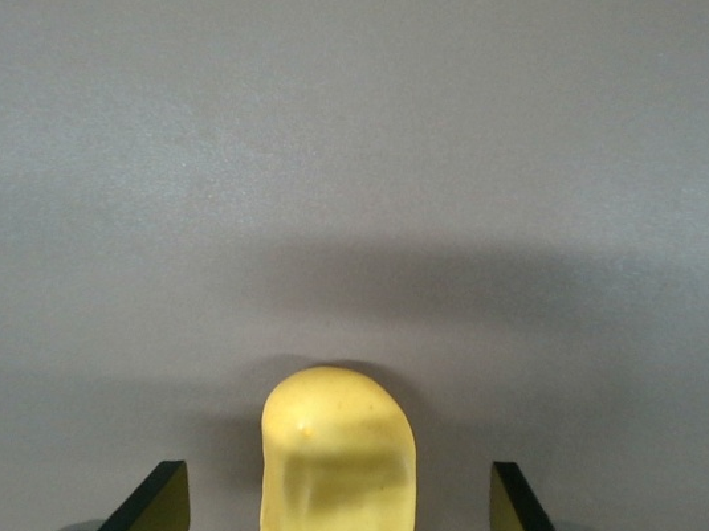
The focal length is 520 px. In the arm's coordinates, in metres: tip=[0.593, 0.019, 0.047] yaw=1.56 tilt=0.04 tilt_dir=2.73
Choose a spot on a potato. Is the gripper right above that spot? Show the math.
Potato: pixel (338, 490)
Where the gripper would land: (340, 496)
Offset right in the image: about 0.000 m
Offset up in the image: about 0.007 m
Image right, in the arm's axes = (cos(yaw), sin(yaw)) = (cos(1.56), sin(1.56)) = (0.011, 1.000)
Image up, in the arm's axes = (-sin(yaw), cos(yaw)) = (-1.000, 0.011)
Move = offset right * image right + offset up * image up = 0.000 * (0.011, 1.000) + 0.007 * (-1.000, 0.011) = (-0.007, 0.000) m
Target = tip + move = (0.593, 0.019) + (-0.007, 0.000) = (0.586, 0.019) m
Length of the move = sqrt((-0.007)^2 + 0.000^2) = 0.007 m
Lined up (within 0.02 m)? 0.007 < 0.02, so yes
